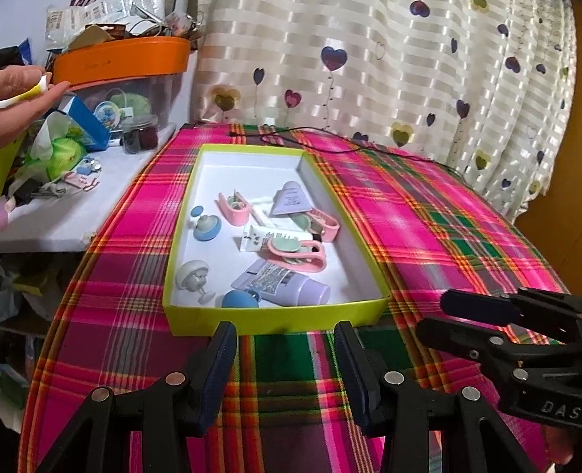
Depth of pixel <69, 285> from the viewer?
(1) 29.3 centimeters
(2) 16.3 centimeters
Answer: 2
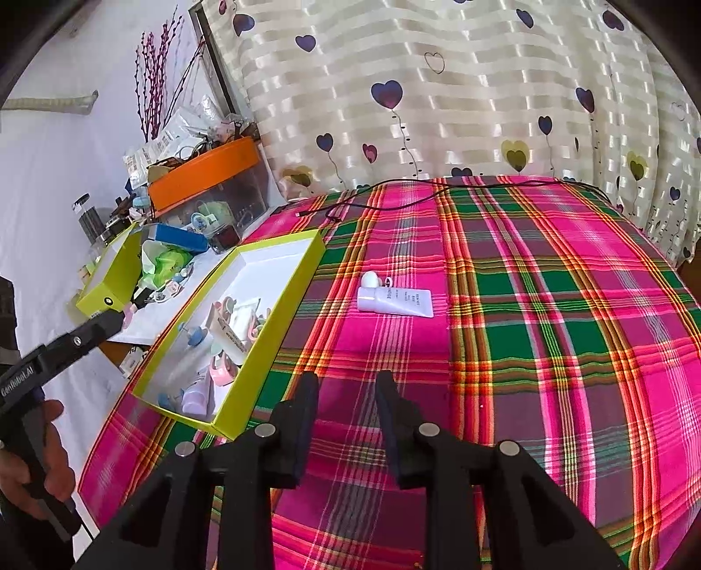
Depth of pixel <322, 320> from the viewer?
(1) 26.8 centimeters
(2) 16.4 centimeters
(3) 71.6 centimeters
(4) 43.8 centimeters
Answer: 1
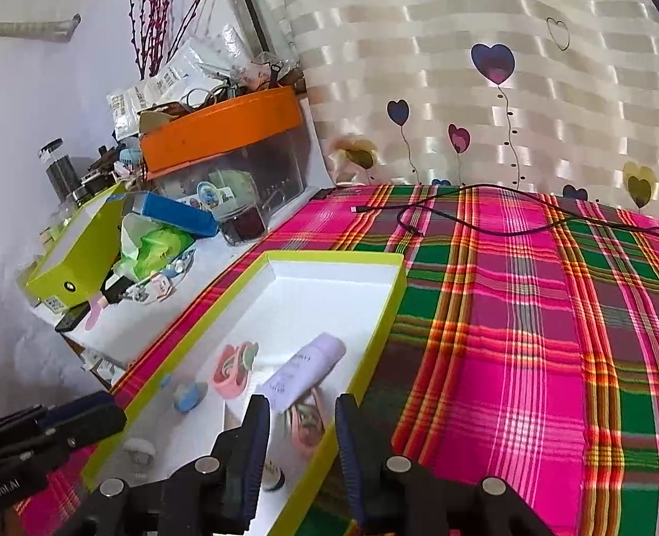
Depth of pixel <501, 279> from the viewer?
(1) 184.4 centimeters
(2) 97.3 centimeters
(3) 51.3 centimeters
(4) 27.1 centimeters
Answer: 4
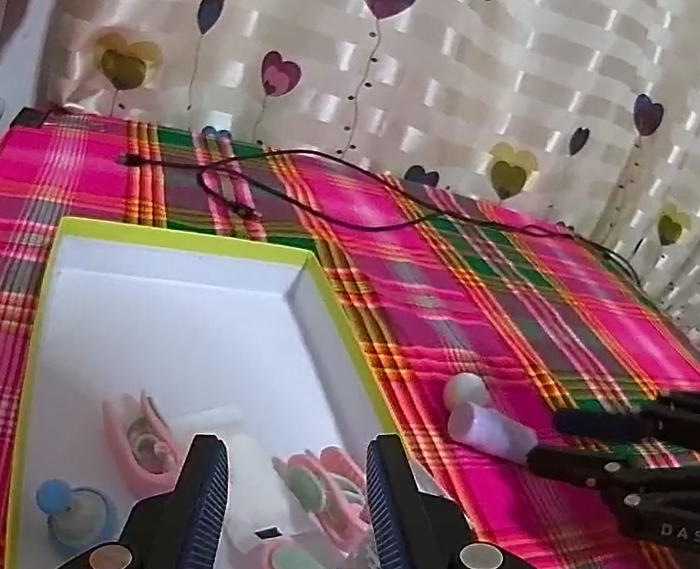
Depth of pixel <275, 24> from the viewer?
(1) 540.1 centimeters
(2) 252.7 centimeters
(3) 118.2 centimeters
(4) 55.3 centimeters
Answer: 4
